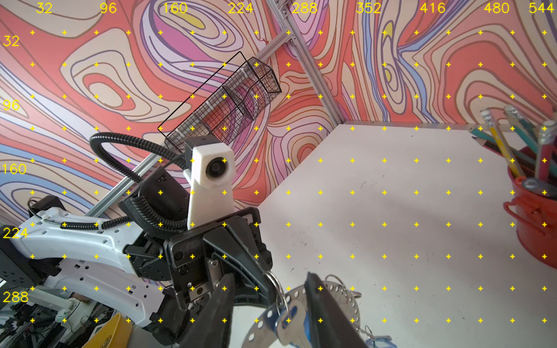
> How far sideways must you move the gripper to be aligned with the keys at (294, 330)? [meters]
Right 0.018 m.
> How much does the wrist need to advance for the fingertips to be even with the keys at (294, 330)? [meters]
0.006 m.
